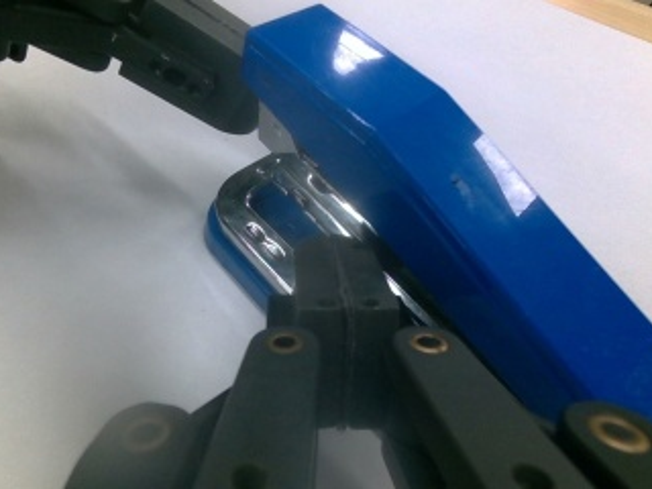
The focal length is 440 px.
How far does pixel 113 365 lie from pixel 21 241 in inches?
2.13

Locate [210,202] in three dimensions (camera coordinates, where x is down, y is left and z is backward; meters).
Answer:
(-0.014, 0.038, -0.143)

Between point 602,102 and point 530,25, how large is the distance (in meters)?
0.064

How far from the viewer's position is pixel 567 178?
0.164 m

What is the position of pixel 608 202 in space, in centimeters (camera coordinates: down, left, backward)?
(-1.4, -9.5, -15.8)

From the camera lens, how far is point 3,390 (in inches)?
3.99

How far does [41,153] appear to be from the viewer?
0.150 m

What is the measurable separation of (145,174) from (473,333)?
11.7 centimetres

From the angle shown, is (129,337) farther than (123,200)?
No

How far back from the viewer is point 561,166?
0.549ft

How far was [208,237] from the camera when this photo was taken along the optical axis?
0.425 feet

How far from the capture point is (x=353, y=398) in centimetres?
7.2

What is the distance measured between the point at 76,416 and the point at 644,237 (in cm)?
17.4

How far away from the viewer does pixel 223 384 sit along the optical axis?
10.8cm

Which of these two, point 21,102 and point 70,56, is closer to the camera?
point 70,56

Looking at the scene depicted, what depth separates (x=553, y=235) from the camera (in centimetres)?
8.5

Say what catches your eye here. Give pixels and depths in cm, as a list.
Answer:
- chrome base plate (286, 208): 12.0 cm

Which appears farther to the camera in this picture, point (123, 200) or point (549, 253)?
point (123, 200)
